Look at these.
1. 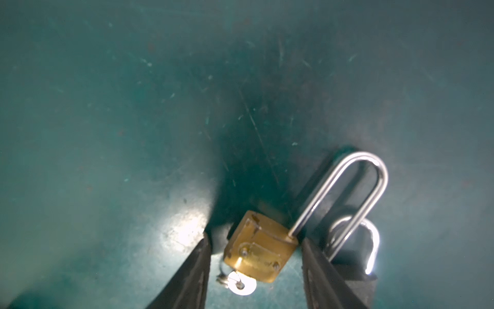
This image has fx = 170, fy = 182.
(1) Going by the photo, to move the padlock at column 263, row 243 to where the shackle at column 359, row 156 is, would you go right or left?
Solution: right
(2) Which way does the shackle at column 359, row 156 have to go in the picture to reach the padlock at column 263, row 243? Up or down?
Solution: down
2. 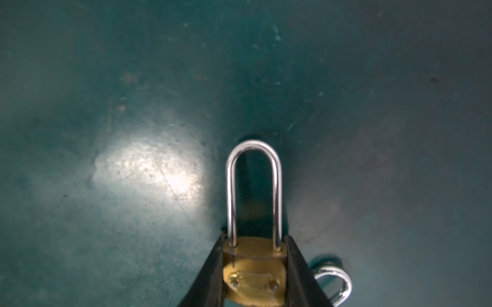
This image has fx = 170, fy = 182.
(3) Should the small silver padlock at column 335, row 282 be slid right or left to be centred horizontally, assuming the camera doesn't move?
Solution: left
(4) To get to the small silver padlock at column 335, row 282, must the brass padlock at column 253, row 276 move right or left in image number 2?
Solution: right
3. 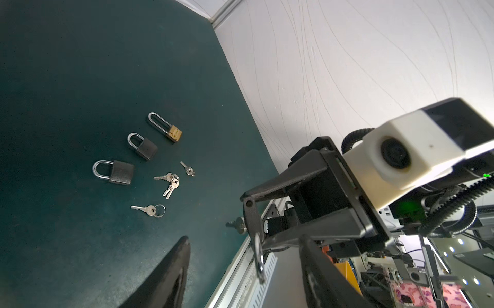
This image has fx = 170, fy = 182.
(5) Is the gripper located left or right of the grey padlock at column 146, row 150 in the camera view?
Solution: right
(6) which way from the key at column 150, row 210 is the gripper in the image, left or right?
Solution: right
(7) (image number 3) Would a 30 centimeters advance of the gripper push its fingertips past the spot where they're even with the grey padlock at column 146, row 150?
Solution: yes
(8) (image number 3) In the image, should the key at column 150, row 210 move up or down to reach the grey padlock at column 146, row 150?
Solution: up
